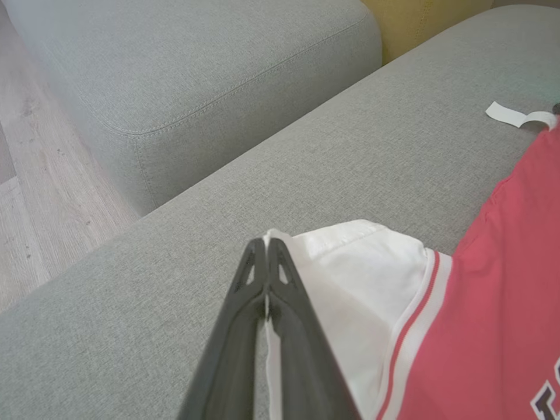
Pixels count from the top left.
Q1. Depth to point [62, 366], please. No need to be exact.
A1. roughly 180 mm

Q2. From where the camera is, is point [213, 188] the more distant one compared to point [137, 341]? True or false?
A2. true

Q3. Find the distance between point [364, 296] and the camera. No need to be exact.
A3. roughly 167 mm

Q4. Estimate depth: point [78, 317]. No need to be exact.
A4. roughly 203 mm

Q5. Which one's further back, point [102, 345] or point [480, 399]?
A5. point [102, 345]

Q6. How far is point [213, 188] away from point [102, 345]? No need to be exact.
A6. roughly 162 mm

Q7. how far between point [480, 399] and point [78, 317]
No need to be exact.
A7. roughly 271 mm

